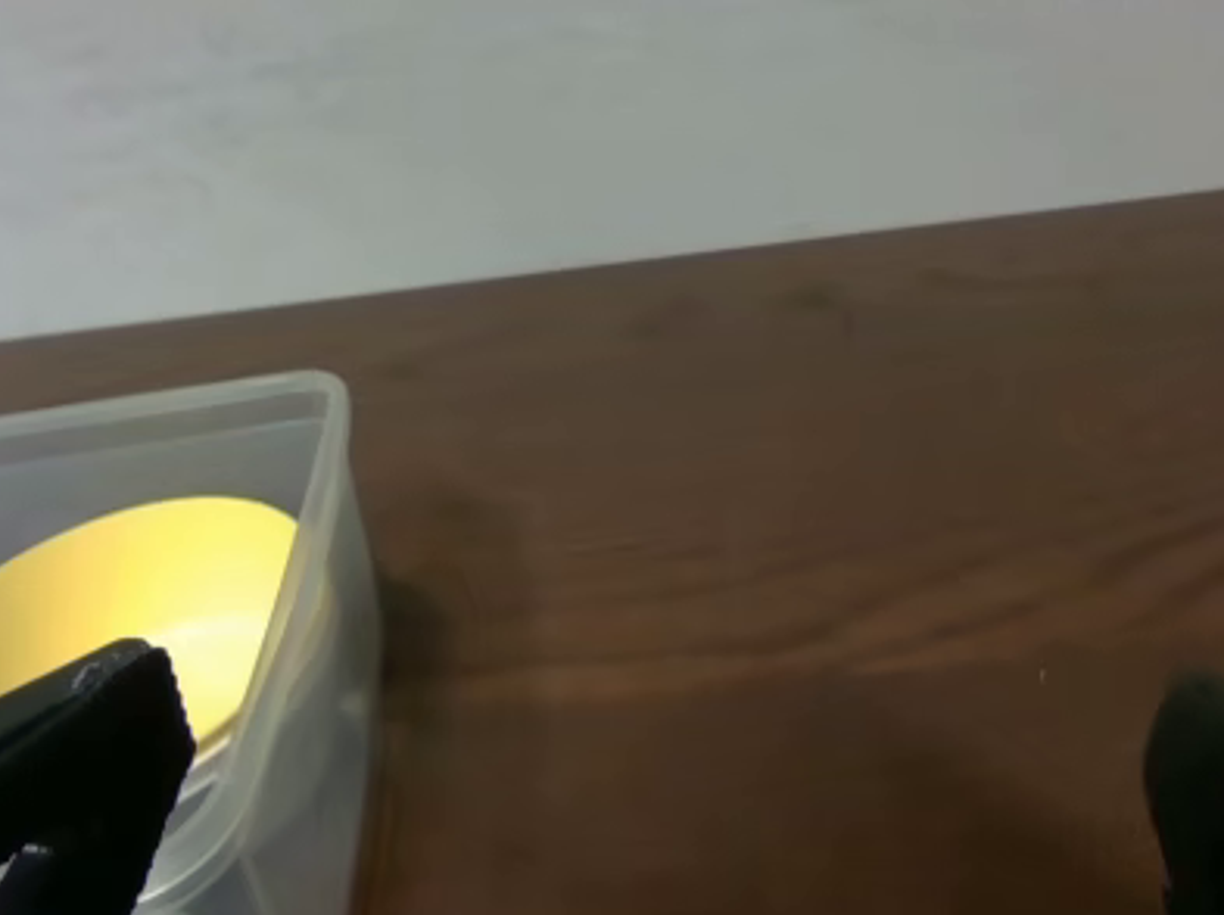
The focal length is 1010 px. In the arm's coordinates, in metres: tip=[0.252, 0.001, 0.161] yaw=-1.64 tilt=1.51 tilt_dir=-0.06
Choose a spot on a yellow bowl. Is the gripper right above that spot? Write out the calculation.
Yellow bowl: at (157, 577)
Spot straight below the gripper: below the image
Error right in the image ≈ -0.180 m
Error up in the image ≈ 0.186 m
Image right, in the arm's axes = (cos(yaw), sin(yaw)) = (cos(-1.64), sin(-1.64)) = (-0.069, -0.998)
Image up, in the arm's axes = (-sin(yaw), cos(yaw)) = (0.998, -0.069)
Move = error right · image right + error up · image up = -0.180 · (-0.069, -0.998) + 0.186 · (0.998, -0.069) = (0.198, 0.167) m
Target = tip + move = (0.252, 0.001) + (0.198, 0.167) = (0.450, 0.168) m
Distance to move = √(0.198² + 0.167²) = 0.259 m
Lined up (within 0.02 m)? 0.259 ≥ 0.02, so no
